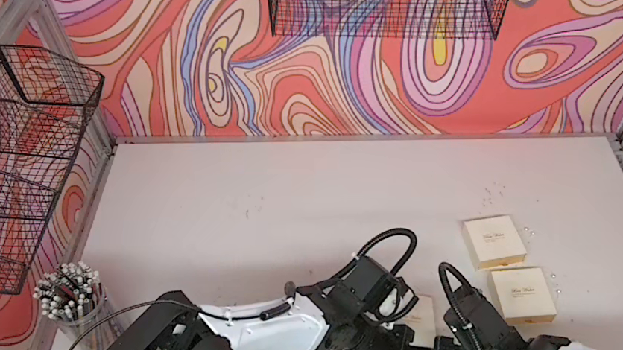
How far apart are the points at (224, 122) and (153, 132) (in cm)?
16.9
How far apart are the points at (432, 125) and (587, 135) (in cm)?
36.4
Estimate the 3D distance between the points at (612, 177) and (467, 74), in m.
0.387
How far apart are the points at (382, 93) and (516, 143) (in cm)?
33.4
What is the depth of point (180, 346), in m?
0.525
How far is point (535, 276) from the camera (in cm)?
97.1
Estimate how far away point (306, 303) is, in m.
0.658
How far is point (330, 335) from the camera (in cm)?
65.6
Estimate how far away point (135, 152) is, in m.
1.228
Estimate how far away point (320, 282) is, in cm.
73.3
